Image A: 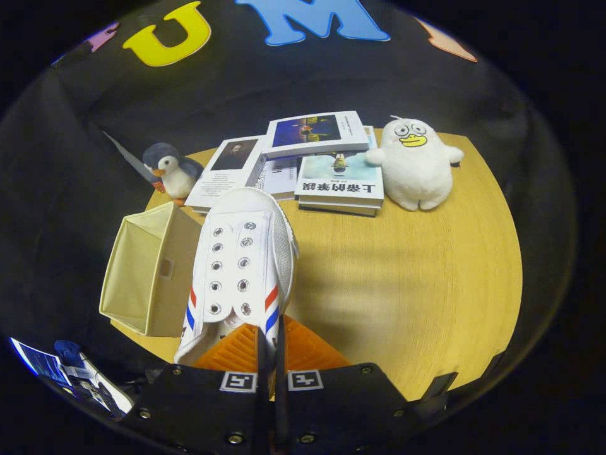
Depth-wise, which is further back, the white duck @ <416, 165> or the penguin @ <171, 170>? the penguin
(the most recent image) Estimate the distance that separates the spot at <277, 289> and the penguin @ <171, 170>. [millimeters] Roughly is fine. 511 mm
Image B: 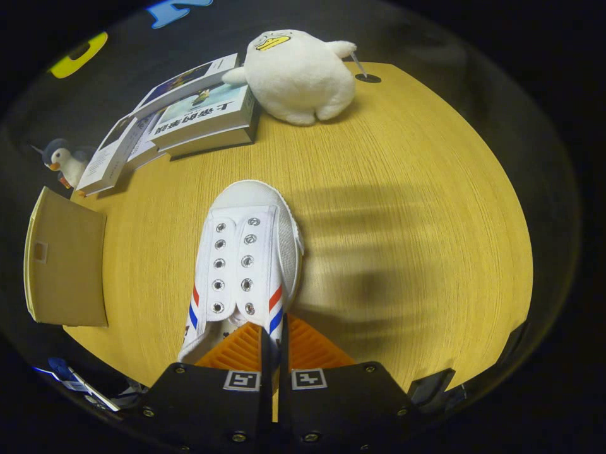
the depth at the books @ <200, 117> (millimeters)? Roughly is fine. 224 mm
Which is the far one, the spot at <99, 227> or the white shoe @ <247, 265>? the spot at <99, 227>
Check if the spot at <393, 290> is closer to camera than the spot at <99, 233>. yes
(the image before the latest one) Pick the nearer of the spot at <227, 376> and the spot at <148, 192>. the spot at <227, 376>
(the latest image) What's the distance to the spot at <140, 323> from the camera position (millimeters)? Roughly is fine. 215 mm
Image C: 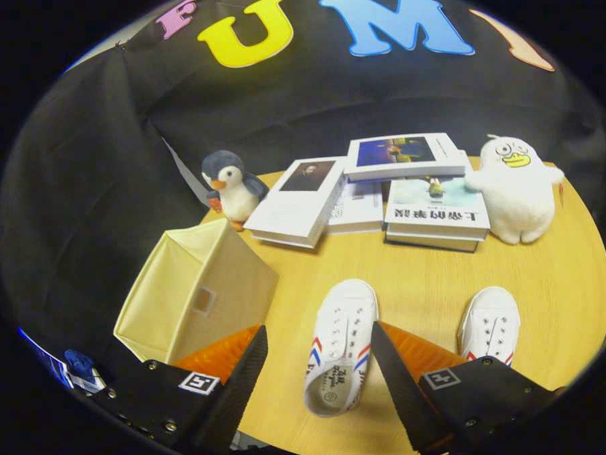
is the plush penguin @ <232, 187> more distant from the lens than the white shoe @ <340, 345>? yes
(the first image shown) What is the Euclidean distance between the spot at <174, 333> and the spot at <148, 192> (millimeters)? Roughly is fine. 1100 mm
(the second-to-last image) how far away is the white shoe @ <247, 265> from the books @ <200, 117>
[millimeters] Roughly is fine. 248 mm
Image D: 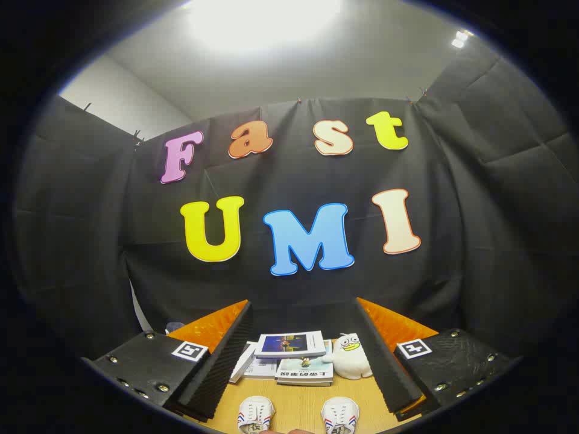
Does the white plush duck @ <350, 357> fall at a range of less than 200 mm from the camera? no
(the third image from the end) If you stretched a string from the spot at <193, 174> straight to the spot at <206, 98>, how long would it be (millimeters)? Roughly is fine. 153 mm
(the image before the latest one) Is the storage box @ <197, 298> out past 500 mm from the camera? no
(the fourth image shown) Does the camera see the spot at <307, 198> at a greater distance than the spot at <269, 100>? no
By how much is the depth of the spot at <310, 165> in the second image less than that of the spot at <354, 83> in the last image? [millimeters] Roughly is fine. 1602 mm
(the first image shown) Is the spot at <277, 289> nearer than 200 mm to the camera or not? yes
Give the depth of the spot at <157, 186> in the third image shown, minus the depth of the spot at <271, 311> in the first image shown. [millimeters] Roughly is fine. 791 mm
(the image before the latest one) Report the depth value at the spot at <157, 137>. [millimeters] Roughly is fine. 862 mm
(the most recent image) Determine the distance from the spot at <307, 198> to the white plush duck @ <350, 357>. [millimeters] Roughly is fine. 706 mm
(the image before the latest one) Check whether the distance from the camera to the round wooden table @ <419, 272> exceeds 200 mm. yes
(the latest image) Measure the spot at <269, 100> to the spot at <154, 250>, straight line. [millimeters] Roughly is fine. 2557 mm
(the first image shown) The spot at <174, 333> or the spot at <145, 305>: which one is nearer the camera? the spot at <174, 333>
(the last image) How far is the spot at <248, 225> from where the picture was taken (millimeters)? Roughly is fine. 867 mm
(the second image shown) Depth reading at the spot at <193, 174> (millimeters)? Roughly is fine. 282 mm
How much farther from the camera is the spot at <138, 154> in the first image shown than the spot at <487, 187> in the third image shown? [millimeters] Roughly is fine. 539 mm
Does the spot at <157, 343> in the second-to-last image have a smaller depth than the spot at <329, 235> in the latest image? yes
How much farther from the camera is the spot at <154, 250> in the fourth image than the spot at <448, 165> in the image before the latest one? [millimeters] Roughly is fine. 578 mm
